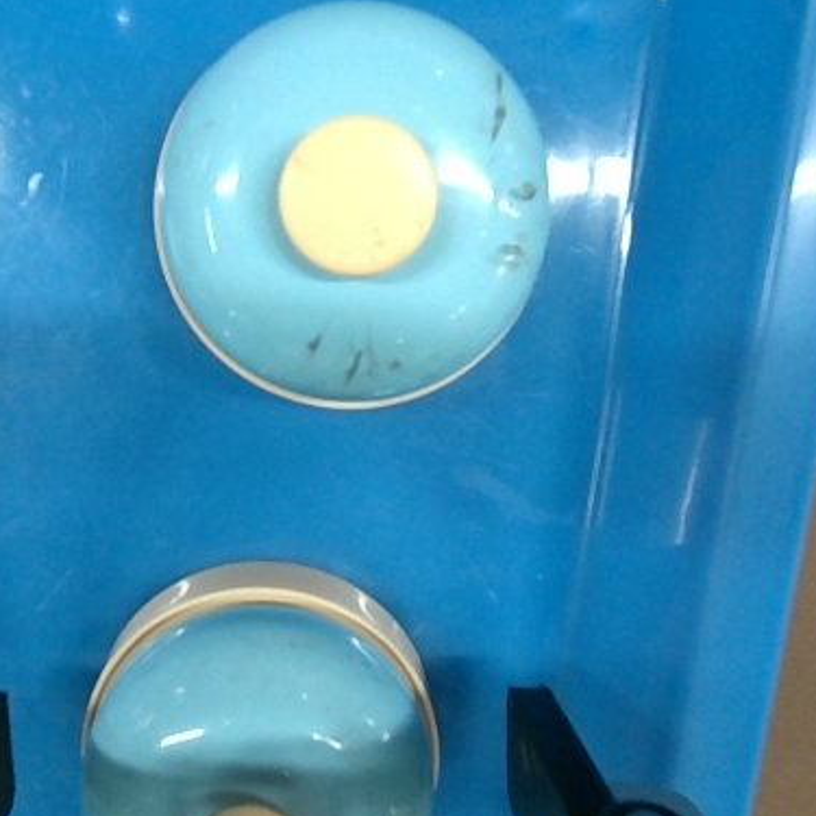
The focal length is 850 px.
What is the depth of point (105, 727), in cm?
13.2
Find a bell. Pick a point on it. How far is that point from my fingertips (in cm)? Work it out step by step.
Where the fingertips would meet: pixel (258, 703), depth: about 16.4 cm
Bell: pixel (351, 231), depth: about 10.4 cm
Ahead = object depth - fingertip depth = 10.4 - 16.4 = -6.0 cm
Right of the fingertips: about 1.5 cm
Down from the fingertips: about -8.0 cm
Total distance = sqrt(ahead^2 + right^2 + down^2) = sqrt((-6.0)^2 + 1.5^2 + (-8.0)^2) = 10.1 cm
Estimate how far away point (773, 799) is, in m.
0.166
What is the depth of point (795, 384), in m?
0.122
